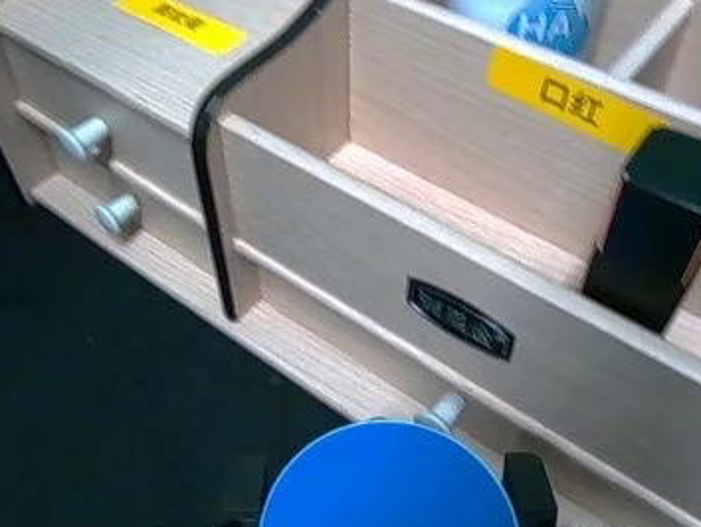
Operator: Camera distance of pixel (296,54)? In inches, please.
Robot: 8.6 in
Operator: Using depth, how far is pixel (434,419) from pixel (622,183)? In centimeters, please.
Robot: 9.8 cm
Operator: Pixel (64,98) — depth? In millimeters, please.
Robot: 254 mm
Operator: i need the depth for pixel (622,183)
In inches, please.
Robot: 5.7 in
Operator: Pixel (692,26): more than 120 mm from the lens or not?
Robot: yes
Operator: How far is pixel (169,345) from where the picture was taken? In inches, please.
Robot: 10.4 in
